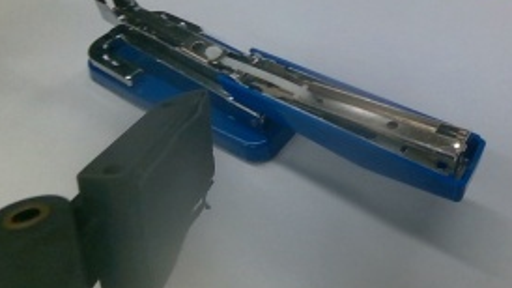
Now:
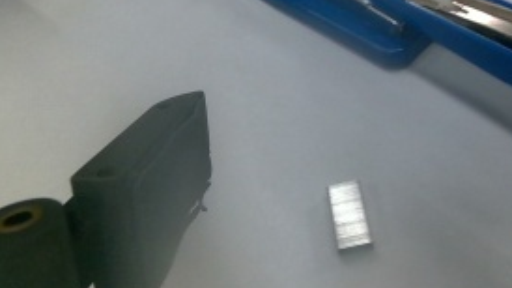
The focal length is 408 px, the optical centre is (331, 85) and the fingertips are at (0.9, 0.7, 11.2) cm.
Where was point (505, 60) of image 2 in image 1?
[359, 147]
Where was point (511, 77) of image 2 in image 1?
[369, 163]
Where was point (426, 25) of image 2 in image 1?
[285, 116]
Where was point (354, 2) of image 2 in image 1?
[214, 96]
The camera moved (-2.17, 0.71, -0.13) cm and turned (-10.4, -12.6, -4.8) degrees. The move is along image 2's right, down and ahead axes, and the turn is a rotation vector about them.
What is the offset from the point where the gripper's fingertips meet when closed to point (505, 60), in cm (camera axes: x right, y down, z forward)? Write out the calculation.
In image 1: (359, 147)
Lens distortion: small
Without the rotation = (359, 147) rotated by (10.4, 12.6, 4.8) degrees = (449, 79)
Parallax in x = 449 − 505 = -56 px
Pixels from centre = 449 − 331 = 118 px
Depth = (focal length × move right − pixels from centre × move ahead) / parallax = (408 × (-2.17) − 118 × (-0.13)) / (-56) = (-885.36 − (-15.34)) / (-56) = -870.02 / (-56) = 15.5 cm
Right of the camera = (x − centre x) × depth / focal length = (505 − 331) × 15.5 / 408 = 6.6 cm
Down from the camera = (y − centre y) × depth / focal length = (60 − 85) × 15.5 / 408 = -0.9 cm
Offset = (right, down, depth) − fingertips = (6.6, -0.9, 15.5) − (0.9, 0.7, 11.2) = (5.7, -1.6, 4.3) cm
Between the fingers? no
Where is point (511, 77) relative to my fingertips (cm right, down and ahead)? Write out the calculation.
In image 1: (369, 163)
Lens distortion: small
Without the rotation = (369, 163) rotated by (10.4, 12.6, 4.8) degrees = (458, 96)
Parallax in x = 458 − 511 = -53 px
Pixels from centre = 458 − 331 = 127 px
Depth = (focal length × move right − pixels from centre × move ahead) / parallax = (408 × (-2.17) − 127 × (-0.13)) / (-53) = (-885.36 − (-16.51)) / (-53) = -868.85 / (-53) = 16.4 cm
Right of the camera = (x − centre x) × depth / focal length = (511 − 331) × 16.4 / 408 = 7.2 cm
Down from the camera = (y − centre y) × depth / focal length = (77 − 85) × 16.4 / 408 = -0.3 cm
Offset = (right, down, depth) − fingertips = (7.2, -0.3, 16.4) − (0.9, 0.7, 11.2) = (6.3, -1.0, 5.2) cm
Between the fingers? no
